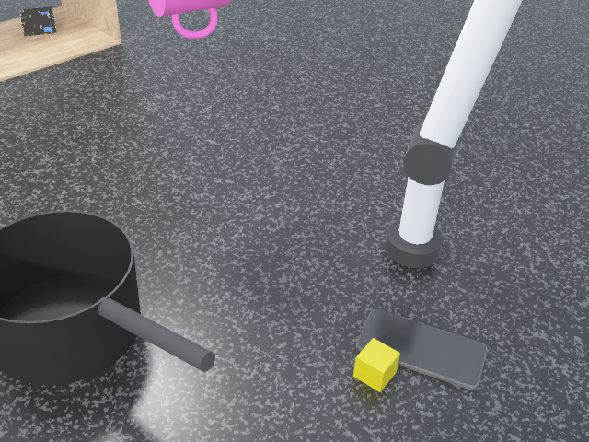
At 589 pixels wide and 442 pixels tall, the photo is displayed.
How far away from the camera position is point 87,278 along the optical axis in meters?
0.97

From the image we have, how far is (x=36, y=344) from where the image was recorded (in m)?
0.78

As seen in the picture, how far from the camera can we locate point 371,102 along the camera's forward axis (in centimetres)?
139.5

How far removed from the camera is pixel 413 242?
3.304 ft

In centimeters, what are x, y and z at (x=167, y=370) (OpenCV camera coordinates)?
(-16.0, 18.7, 85.7)

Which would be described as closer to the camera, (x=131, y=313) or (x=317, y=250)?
(x=131, y=313)

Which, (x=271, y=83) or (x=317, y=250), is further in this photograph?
(x=271, y=83)

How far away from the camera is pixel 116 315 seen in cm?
76.8

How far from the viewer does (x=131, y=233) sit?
3.461 feet

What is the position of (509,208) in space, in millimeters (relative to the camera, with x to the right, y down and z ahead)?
(358, -21, 1140)

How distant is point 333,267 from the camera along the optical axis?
39.90 inches

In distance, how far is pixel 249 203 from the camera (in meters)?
1.12

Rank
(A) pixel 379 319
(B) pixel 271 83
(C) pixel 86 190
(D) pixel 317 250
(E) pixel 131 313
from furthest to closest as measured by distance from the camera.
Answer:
(B) pixel 271 83 > (C) pixel 86 190 > (D) pixel 317 250 > (A) pixel 379 319 > (E) pixel 131 313

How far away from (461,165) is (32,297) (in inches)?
29.59

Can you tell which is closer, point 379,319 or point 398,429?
point 398,429

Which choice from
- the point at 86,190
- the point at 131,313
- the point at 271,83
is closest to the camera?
the point at 131,313

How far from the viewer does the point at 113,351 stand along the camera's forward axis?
0.85 metres

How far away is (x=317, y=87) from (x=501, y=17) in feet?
2.26

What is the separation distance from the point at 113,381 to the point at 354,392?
0.30 meters

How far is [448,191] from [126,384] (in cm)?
62.8

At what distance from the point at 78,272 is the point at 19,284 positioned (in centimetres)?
8.0

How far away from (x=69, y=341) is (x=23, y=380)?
0.326 feet

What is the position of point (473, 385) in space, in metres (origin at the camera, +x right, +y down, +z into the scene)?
(0.222, 0.203, 0.847)
